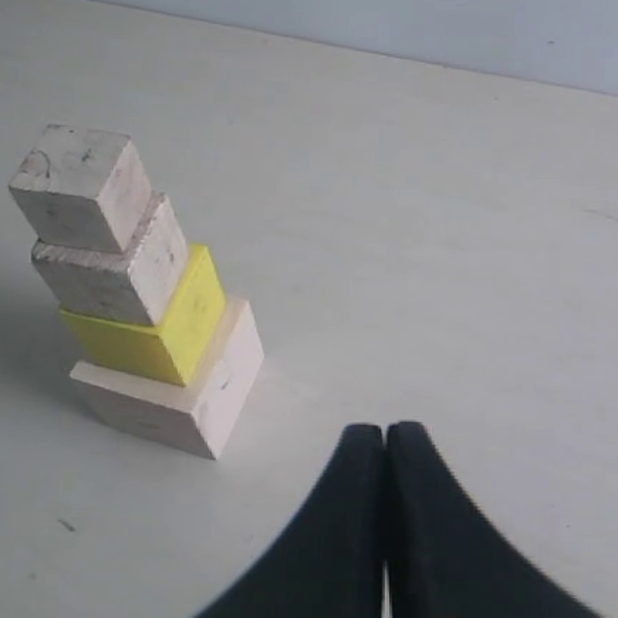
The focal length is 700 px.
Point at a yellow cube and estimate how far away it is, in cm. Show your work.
Position in the image: (165, 351)
Edges: (94, 360), (224, 297)
Size in the image = √((224 − 94)² + (360 − 297)²) = 144 px
Physical size ≈ 8.2 cm
Distance from the camera = focal length × physical size ÷ size in the image = 700 × 8.2 ÷ 144 = 39.9 cm
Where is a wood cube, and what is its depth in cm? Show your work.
Position in the image: (80, 188)
Edges: (72, 245), (88, 130)
Size in the image = √((88 − 72)² + (245 − 130)²) = 116 px
Physical size ≈ 5.3 cm
Distance from the camera = focal length × physical size ÷ size in the image = 700 × 5.3 ÷ 116 = 32.0 cm
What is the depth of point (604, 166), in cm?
60.7
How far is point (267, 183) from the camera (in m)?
0.607
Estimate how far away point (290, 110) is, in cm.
65.8
